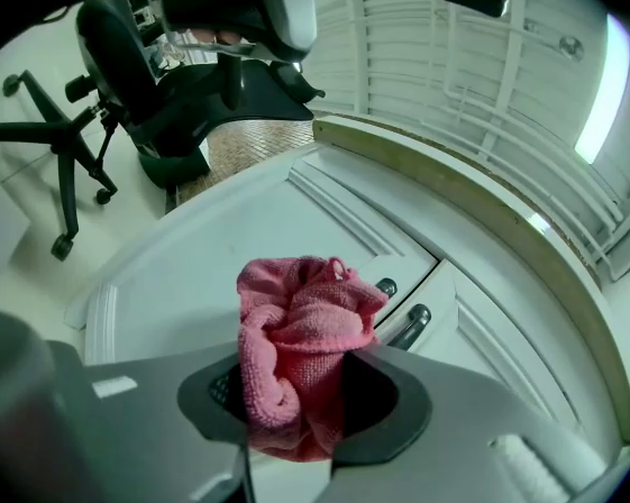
Q: Give me the depth of the white sink cabinet at (282, 211). Answer in cm.
A: About 22.2 cm.
Q: Give the depth of the bunched pink cloth at (301, 346) relative to the camera. Answer in cm.
A: About 7.6 cm.
Q: I want to know how far the spot at pixel (358, 101) is from the camera. Answer in cm.
A: About 200.9 cm.
Q: Give me the depth of the spot at pixel (356, 159). Answer in cm.
A: About 27.7 cm.
